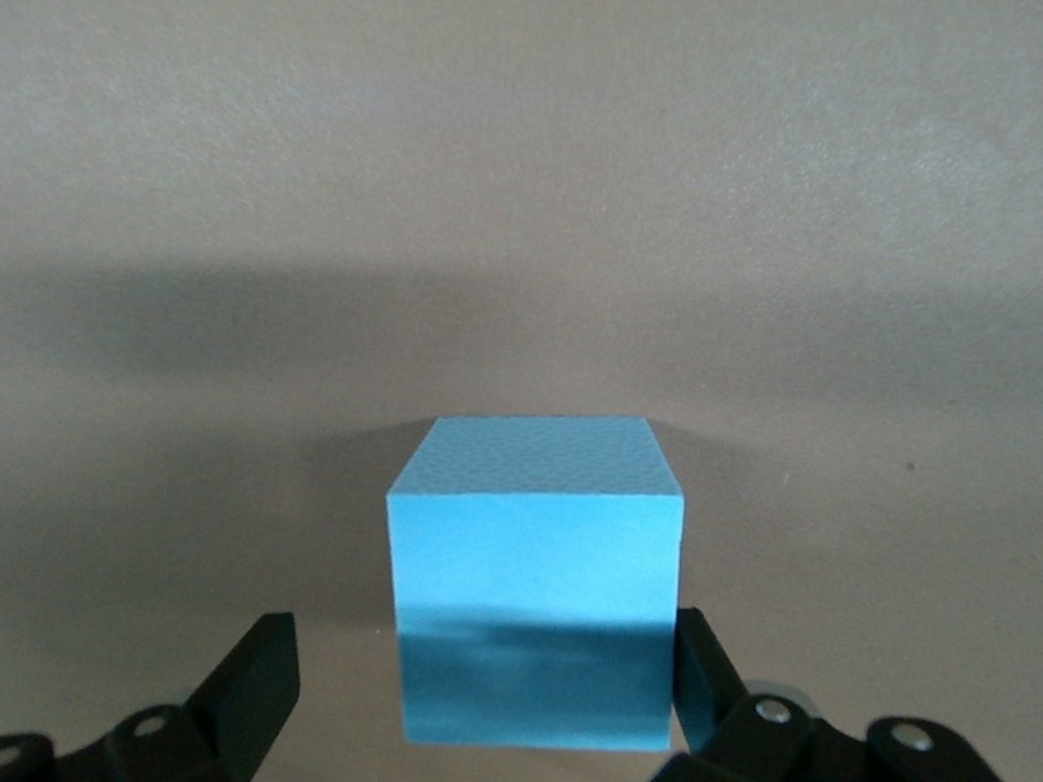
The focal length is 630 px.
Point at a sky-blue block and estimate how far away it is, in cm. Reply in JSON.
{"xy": [533, 525], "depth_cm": 12.7}
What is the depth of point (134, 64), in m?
0.164
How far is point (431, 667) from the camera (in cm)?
13.5
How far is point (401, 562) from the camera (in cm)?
13.0
